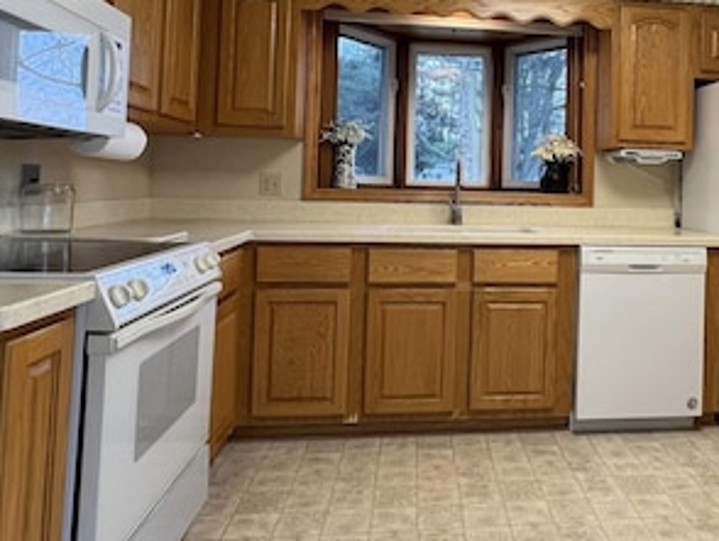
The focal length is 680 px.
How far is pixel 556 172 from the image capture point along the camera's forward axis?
11.5 ft

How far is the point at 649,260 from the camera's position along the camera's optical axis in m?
2.90

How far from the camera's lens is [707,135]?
307cm

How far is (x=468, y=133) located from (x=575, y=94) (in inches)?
24.7

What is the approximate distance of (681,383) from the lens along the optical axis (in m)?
2.97

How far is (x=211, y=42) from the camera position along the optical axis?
3.25 m

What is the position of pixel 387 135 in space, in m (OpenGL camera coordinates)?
(0.17, 0.73, -3.63)

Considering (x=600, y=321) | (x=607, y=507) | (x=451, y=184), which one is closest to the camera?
(x=607, y=507)

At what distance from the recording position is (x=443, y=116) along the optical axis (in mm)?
3619

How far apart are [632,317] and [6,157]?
2.47 meters

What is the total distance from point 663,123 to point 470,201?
3.53 ft

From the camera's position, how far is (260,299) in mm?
3090

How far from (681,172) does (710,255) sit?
68 cm

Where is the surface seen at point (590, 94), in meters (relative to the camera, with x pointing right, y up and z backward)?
(1.23, 0.93, -3.35)

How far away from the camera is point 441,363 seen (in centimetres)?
309

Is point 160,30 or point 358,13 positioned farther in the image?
point 358,13

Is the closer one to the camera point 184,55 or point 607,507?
point 607,507

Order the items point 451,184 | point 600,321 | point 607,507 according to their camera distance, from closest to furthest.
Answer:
1. point 607,507
2. point 600,321
3. point 451,184

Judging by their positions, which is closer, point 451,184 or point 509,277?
point 509,277

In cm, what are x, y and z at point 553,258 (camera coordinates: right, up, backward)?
(89, 6, -299)

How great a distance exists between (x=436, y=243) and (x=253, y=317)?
826mm

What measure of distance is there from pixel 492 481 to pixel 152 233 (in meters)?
1.58

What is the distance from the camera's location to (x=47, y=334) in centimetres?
149
